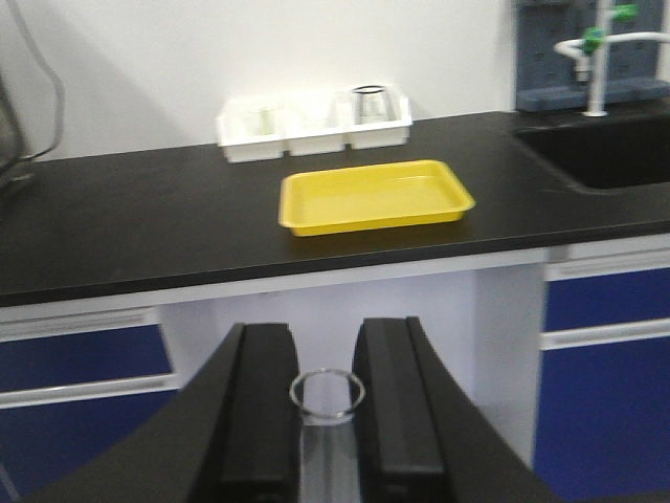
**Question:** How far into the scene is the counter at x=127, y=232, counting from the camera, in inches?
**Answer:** Maybe 39.0in.

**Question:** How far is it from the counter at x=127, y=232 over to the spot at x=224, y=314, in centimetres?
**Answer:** About 39.2cm, straight-line.

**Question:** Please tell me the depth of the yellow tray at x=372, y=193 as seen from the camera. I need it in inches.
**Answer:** Close to 40.9in.

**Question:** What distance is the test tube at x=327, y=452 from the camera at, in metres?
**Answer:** That's 0.096m.

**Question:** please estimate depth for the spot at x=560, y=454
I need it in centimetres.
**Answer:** Roughly 106.7cm from the viewpoint.

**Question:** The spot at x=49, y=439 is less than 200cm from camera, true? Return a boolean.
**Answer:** True

